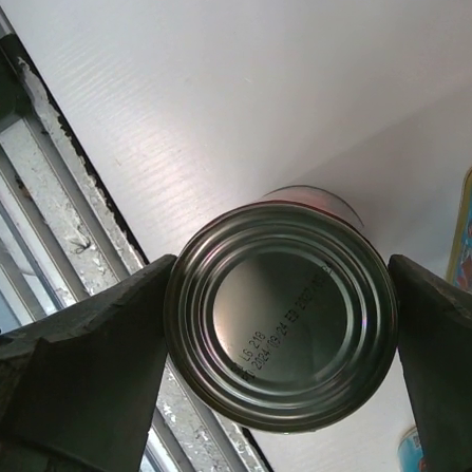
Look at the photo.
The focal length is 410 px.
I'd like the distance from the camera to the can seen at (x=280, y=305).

About 12.3 cm

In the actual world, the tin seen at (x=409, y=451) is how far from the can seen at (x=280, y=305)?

About 15.9 cm

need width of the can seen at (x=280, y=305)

About 7.0 cm

